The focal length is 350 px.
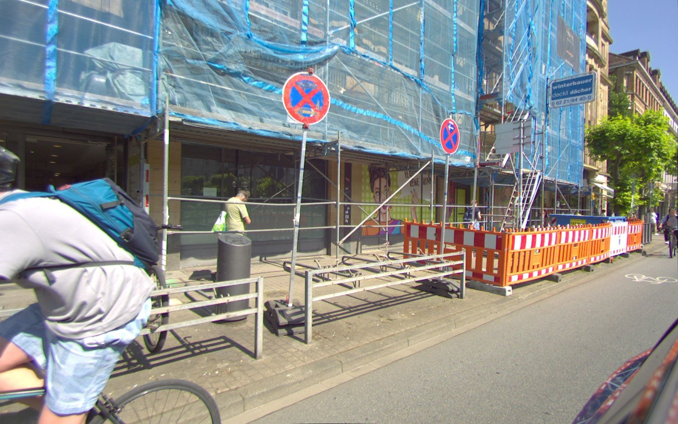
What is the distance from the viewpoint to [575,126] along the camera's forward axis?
1679 cm

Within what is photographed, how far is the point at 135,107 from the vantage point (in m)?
4.84

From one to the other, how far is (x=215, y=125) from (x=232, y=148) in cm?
253

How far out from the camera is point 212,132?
630 centimetres

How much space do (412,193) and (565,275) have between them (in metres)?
5.46

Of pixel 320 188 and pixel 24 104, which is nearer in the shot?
pixel 24 104

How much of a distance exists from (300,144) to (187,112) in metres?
2.57

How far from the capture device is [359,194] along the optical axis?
10407mm

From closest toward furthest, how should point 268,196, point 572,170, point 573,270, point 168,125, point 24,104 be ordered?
point 24,104 → point 168,125 → point 268,196 → point 573,270 → point 572,170

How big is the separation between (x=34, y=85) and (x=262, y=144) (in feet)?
12.3

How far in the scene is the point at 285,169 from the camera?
29.6ft

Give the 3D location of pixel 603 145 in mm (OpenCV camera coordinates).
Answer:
(13799, -3063, 17981)

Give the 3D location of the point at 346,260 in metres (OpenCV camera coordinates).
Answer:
(0.32, 1.29, 9.02)

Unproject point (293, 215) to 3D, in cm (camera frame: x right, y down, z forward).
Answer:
(-108, 19, 914)

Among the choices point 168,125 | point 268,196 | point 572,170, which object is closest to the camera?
point 168,125

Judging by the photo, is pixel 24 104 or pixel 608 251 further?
pixel 608 251

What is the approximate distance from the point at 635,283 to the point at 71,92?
10.7 meters

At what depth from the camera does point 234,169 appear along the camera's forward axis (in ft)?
26.7

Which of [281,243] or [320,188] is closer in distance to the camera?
[281,243]

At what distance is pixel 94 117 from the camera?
195 inches

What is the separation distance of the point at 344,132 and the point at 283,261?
326 cm

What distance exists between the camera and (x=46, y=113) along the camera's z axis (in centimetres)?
475

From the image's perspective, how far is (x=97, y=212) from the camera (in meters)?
1.32
